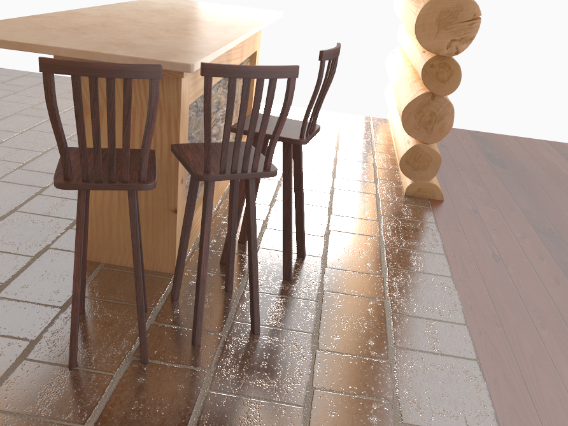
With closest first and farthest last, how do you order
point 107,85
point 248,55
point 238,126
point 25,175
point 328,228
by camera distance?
point 107,85 < point 238,126 < point 328,228 < point 25,175 < point 248,55

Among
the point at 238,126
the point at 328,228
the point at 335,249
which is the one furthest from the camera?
the point at 328,228

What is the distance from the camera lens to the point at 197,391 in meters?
2.40

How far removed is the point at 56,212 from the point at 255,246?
180 cm

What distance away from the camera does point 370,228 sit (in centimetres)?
408

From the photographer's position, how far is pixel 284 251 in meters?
3.25

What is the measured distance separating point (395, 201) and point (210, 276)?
1.96 meters

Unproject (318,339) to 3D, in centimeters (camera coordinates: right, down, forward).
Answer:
(17, 63, 282)

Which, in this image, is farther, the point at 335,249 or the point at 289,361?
the point at 335,249

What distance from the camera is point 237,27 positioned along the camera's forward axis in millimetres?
3758

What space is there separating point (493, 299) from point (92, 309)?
2.26m

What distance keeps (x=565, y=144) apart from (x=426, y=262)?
4270 mm

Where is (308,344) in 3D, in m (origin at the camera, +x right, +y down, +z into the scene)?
(0.12, 0.64, 2.77)

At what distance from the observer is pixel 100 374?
2.43m

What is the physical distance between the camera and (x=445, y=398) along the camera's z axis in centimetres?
252

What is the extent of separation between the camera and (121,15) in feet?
12.1

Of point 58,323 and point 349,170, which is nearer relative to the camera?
point 58,323

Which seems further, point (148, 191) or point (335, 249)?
point (335, 249)

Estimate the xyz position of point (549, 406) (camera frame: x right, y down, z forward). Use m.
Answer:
(1.19, 0.87, 2.55)

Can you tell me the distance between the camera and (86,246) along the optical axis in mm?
2587

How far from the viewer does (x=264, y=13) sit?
4909 mm

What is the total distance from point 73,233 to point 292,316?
153 cm

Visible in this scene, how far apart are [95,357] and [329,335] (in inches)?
44.1
